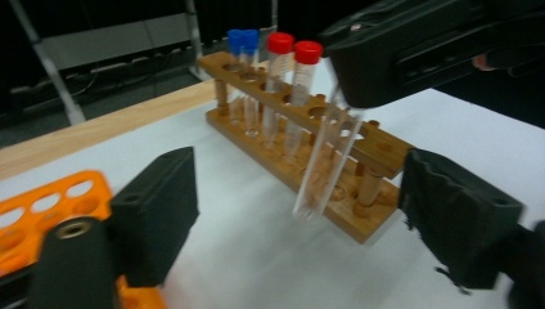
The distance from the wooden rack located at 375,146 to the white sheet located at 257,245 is 4.8 inches.
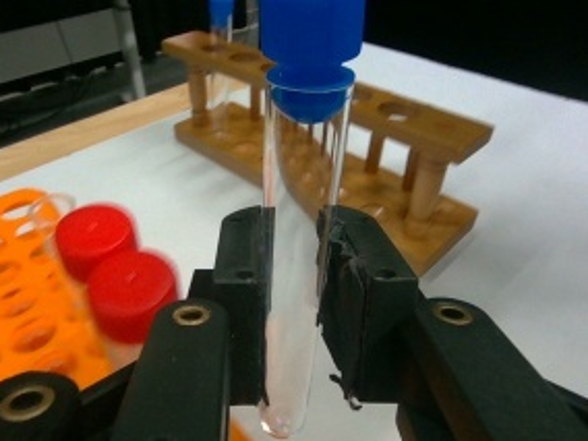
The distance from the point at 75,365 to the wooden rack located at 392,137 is 7.2 inches.
